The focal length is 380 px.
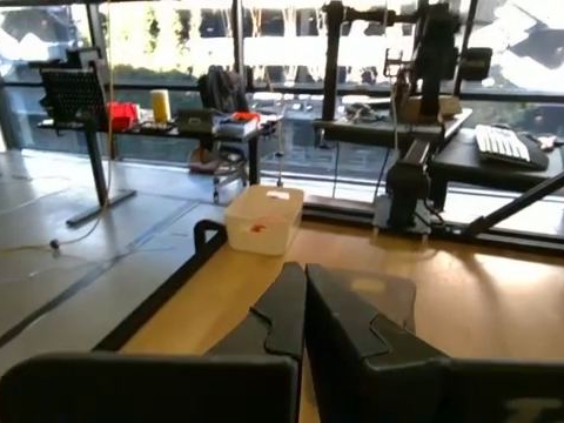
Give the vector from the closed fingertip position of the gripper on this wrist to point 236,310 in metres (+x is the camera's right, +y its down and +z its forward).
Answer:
(-0.083, 0.145, 0.520)

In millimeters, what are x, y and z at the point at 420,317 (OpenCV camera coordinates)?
(219, 170, 611)

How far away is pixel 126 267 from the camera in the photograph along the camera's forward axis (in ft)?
7.995

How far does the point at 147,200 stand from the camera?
12.005ft

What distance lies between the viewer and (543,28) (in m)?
3.058

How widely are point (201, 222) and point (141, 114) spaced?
2360 millimetres

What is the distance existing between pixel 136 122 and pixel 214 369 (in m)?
2.949

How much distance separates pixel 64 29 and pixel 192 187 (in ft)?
7.791

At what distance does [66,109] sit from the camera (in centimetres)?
257.9

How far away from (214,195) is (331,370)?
12.325ft

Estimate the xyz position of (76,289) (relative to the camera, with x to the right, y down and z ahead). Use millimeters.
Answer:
(-1216, 463, 2193)

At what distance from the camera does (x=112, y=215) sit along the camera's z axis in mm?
3279

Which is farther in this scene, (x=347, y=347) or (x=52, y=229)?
(x=52, y=229)

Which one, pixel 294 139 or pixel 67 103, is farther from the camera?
pixel 294 139

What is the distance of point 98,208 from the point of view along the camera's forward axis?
132.60 inches

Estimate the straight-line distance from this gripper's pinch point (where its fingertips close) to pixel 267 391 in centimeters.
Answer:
7.6

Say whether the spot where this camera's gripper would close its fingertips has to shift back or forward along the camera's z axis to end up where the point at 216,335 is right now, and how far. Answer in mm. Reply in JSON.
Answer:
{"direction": "forward", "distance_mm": 460}

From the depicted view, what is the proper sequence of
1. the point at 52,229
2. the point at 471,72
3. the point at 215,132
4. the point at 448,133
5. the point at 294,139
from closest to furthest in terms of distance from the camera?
the point at 471,72
the point at 448,133
the point at 215,132
the point at 52,229
the point at 294,139

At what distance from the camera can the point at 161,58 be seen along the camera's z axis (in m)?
3.935

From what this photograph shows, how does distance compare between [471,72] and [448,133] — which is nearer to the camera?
[471,72]

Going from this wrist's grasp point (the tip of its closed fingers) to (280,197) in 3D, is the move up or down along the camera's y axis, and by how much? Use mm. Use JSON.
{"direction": "up", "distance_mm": 53}

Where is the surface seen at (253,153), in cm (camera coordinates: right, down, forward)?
(-20.2, -39.8, 261.5)

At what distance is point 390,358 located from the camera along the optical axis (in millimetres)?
58

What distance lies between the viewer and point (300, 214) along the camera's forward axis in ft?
2.988

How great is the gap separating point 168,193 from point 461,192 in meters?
3.087

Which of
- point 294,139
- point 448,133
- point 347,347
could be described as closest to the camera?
point 347,347

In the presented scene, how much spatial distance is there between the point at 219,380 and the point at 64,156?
573.6 centimetres
